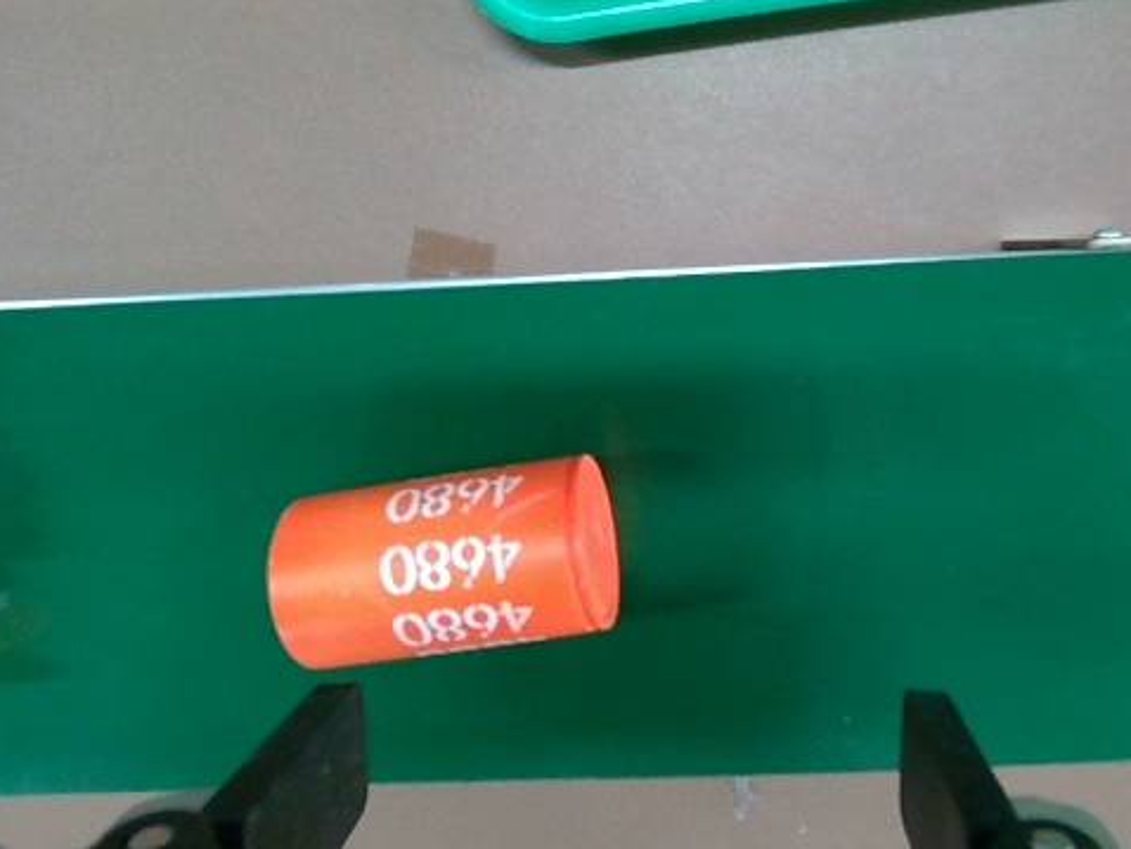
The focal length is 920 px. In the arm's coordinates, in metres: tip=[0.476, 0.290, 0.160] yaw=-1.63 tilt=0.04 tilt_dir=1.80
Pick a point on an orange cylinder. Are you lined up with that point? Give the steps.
Orange cylinder: at (448, 564)
Where the gripper would land: (672, 549)
Gap right in the picture ≈ -0.044 m
Gap up in the picture ≈ 0.016 m
Picture right, in the arm's axes = (cos(yaw), sin(yaw)) = (cos(-1.63), sin(-1.63)) = (-0.059, -0.998)
Picture up, in the arm's axes = (-sin(yaw), cos(yaw)) = (0.998, -0.059)
Move = gap right × picture right + gap up × picture up = -0.044 × (-0.059, -0.998) + 0.016 × (0.998, -0.059) = (0.019, 0.043) m
Goal = tip + move = (0.476, 0.290) + (0.019, 0.043) = (0.495, 0.333) m
Distance to move = √(0.019² + 0.043²) = 0.047 m
Lined up (within 0.02 m)? 0.047 ≥ 0.02, so no
